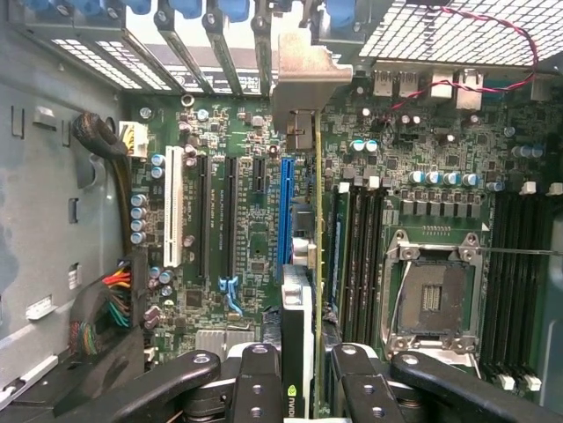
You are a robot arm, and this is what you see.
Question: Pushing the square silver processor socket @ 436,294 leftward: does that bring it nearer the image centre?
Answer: Yes

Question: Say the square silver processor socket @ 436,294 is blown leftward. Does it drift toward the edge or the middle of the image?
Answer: The middle

